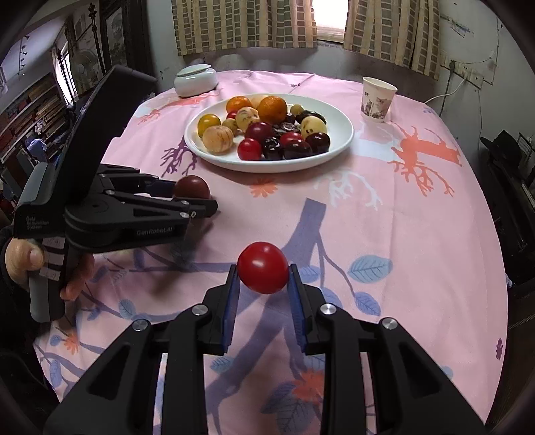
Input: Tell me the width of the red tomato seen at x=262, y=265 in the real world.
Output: 3.1 centimeters
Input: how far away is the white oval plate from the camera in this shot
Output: 27.9 centimeters
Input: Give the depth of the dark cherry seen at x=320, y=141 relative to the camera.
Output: 22.8 centimeters
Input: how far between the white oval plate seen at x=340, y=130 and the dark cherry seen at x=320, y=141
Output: 8.2 centimeters
